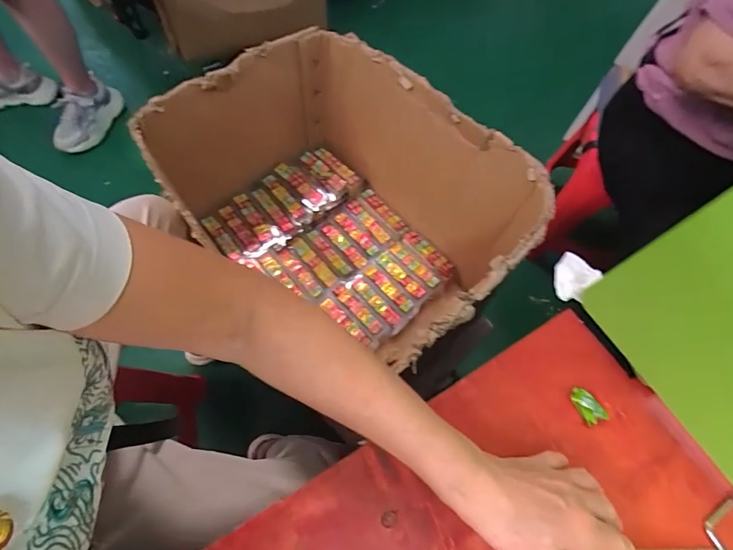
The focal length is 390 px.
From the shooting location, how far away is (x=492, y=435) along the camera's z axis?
0.360 meters

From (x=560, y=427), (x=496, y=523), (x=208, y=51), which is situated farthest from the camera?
(x=208, y=51)

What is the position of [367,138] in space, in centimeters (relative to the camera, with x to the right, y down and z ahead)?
(0.3, -28.1, 79.6)

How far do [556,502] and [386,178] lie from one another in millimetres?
693

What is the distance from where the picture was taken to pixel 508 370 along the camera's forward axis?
38.6 centimetres

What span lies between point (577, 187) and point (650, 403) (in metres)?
0.798

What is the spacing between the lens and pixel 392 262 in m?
0.799

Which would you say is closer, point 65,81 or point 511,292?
point 511,292

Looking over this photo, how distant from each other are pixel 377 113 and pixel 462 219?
26.3 cm

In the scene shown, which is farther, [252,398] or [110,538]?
[252,398]

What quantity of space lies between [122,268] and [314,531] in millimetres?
262

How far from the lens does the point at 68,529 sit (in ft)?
0.782

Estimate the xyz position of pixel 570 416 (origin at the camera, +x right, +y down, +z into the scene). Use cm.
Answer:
(19.6, 13.6, 37.4)

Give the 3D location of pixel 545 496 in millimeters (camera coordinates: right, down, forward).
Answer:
(125, 155, 271)

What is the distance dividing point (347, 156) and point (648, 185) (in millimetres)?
702

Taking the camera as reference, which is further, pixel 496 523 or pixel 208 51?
pixel 208 51

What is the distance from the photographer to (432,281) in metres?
0.775

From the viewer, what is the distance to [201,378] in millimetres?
999

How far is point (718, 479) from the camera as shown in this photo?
1.177ft

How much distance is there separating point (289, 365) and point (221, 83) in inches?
20.28

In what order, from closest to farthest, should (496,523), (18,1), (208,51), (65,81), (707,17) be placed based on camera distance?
1. (496,523)
2. (707,17)
3. (18,1)
4. (65,81)
5. (208,51)

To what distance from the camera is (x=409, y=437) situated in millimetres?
272

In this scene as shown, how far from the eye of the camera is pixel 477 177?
68.5 cm
